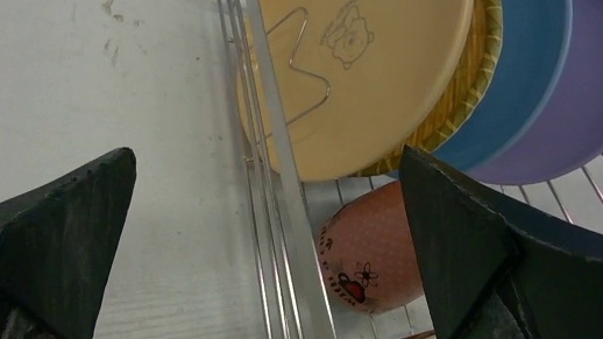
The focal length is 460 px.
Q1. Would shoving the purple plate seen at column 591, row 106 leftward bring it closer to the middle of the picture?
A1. yes

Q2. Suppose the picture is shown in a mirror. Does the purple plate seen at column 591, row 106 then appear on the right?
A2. no

